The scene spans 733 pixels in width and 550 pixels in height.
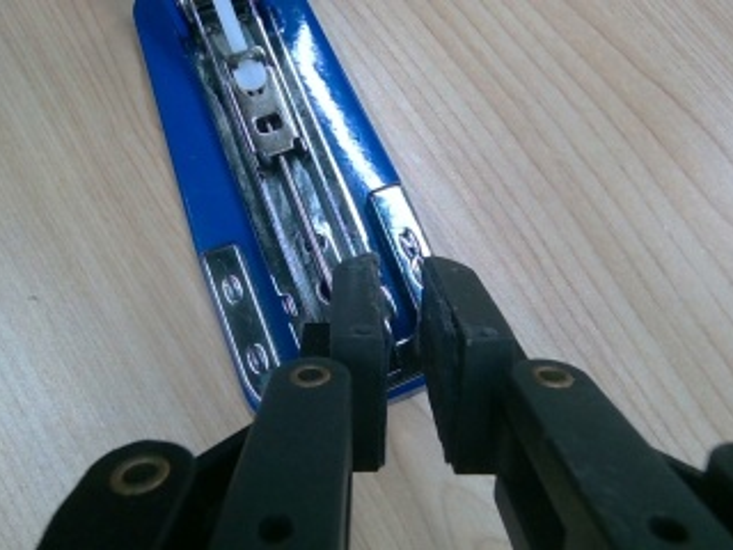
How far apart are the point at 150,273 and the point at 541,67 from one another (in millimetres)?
131

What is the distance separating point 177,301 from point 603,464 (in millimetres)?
109

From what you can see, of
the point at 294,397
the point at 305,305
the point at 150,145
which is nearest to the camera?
the point at 294,397

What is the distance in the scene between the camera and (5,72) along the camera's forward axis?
0.142 meters

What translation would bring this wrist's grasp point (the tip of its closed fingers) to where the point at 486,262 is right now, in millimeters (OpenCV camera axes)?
(26, -12, 28)

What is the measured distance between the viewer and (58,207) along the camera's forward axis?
0.134 meters

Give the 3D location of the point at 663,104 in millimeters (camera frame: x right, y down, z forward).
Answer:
(92, -53, 154)

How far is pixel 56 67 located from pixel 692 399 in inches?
7.98

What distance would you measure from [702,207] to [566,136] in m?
0.045

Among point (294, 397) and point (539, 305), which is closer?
point (294, 397)

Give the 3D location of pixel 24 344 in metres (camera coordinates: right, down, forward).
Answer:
(-0.088, 0.018, 0.126)

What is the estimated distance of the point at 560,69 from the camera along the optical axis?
154 millimetres

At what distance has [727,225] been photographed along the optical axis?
14.6 cm

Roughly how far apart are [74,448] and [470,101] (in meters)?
0.144

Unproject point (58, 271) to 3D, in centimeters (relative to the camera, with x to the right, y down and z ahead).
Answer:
(-8.2, -0.1, 13.0)

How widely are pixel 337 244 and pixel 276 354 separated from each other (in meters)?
0.031

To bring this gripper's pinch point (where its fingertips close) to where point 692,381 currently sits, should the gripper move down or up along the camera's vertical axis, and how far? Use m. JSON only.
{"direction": "down", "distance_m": 0.021}

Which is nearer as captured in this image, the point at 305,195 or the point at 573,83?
the point at 305,195

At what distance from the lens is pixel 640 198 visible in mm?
147

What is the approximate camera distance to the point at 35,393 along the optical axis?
124 mm

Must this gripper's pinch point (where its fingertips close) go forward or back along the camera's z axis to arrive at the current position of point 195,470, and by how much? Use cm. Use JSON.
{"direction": "back", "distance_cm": 5.6}

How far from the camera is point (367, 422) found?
7.5 cm

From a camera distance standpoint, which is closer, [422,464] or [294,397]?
[294,397]

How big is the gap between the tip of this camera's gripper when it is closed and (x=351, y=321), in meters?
0.035

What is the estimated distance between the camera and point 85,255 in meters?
0.132

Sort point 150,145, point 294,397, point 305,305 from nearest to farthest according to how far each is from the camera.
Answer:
point 294,397 → point 305,305 → point 150,145

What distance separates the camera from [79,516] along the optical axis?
49 mm
